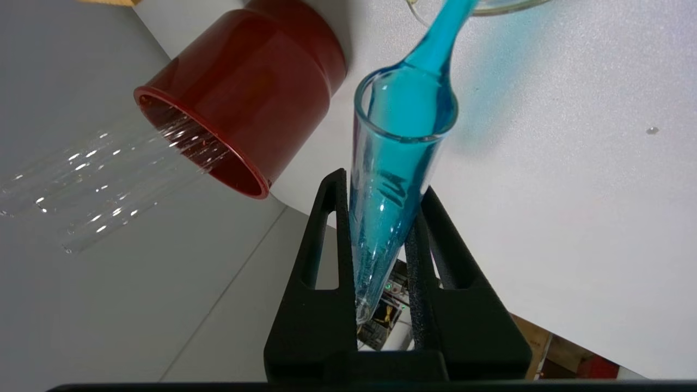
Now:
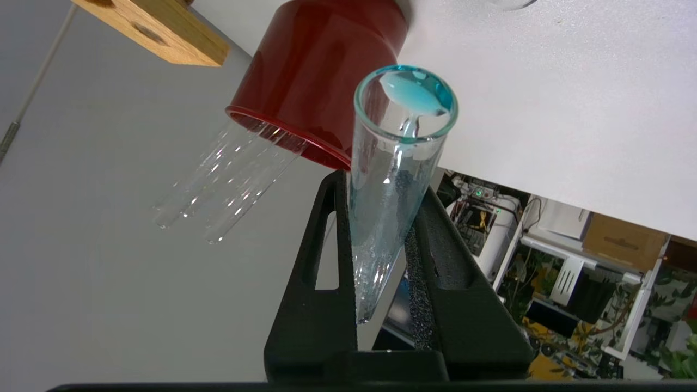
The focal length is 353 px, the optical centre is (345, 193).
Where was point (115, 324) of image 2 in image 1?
out of view
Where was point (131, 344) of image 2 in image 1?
out of view
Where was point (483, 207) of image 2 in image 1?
[390, 301]
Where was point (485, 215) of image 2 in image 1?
[391, 310]
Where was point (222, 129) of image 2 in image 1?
[132, 148]
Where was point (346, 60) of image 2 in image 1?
[282, 76]
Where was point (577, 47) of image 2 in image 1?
[490, 117]
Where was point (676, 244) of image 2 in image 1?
[549, 362]
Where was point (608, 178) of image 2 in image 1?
[505, 263]
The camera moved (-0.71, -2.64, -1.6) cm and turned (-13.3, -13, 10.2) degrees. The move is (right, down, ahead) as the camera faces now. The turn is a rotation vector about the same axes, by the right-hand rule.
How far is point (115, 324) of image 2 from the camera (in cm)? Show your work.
Same point in image 1: out of view, so can't triangulate
Depth ~ 36.2 cm
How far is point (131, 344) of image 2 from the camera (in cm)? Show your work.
Same point in image 1: out of view, so can't triangulate
Depth ~ 38.1 cm
